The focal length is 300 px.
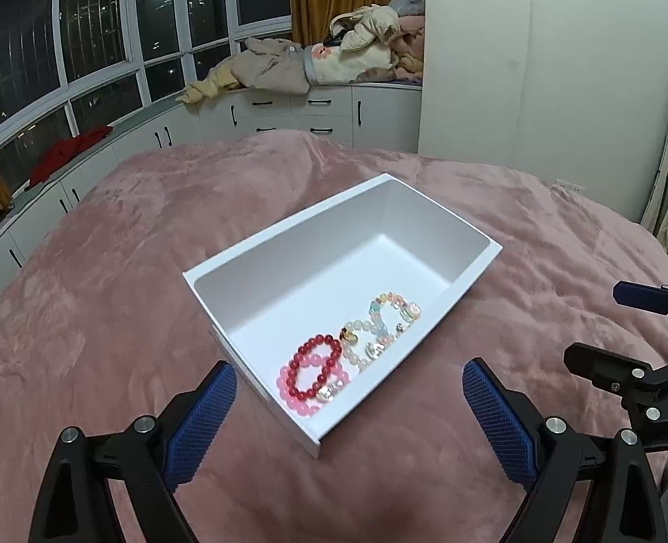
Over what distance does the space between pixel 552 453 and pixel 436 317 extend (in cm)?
18.7

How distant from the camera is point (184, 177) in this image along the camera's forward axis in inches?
24.39

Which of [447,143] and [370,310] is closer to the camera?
[370,310]

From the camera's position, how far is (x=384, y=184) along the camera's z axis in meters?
0.38

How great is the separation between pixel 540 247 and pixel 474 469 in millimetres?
355

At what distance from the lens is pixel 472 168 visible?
0.60 metres

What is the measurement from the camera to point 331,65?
1.23 m

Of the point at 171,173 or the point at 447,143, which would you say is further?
the point at 447,143

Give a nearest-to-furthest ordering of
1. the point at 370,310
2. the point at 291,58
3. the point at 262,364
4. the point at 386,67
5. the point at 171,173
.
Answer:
the point at 262,364 → the point at 370,310 → the point at 171,173 → the point at 386,67 → the point at 291,58

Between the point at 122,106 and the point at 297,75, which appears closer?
the point at 297,75

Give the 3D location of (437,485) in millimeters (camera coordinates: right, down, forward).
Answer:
(91, 191, 206)

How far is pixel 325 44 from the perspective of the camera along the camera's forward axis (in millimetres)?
1204

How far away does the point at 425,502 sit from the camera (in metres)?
0.20

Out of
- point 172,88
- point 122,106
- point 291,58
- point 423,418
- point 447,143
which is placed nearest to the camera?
point 423,418

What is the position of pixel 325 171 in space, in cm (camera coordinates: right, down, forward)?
(-1.9, -21.5, 61.8)

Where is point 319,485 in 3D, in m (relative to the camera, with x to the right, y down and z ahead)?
(-0.014, 0.186, 0.214)

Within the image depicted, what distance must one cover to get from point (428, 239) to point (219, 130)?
5.914 ft

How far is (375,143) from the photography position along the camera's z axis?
1491 millimetres

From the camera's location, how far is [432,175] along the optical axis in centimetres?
58.7

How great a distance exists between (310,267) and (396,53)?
1407 millimetres

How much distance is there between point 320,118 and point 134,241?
1295 millimetres

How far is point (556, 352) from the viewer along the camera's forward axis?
288 millimetres

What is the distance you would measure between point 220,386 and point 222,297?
20.1 centimetres
